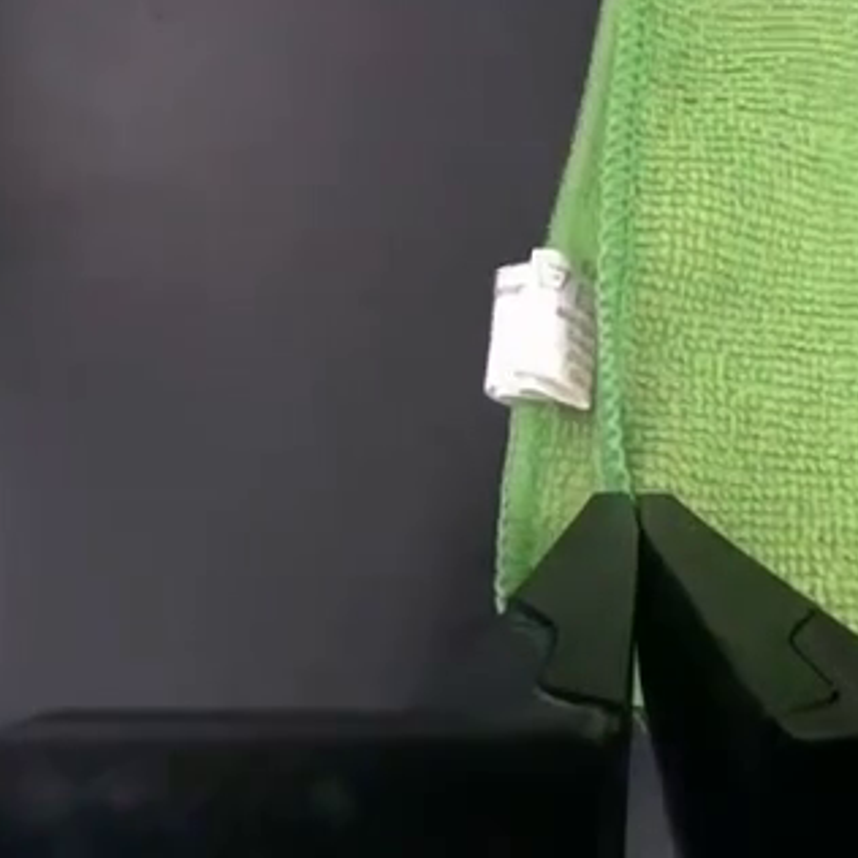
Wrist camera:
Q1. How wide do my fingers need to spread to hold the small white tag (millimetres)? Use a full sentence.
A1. From the image, the width of the small white tag is estimated at 14 millimeters.

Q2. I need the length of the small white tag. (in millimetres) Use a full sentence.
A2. Lengthwise, the small white tag comes in at around 20 millimeters.

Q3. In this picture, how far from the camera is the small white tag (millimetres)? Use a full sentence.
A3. The picture puts the small white tag at a depth of 116 millimeters.

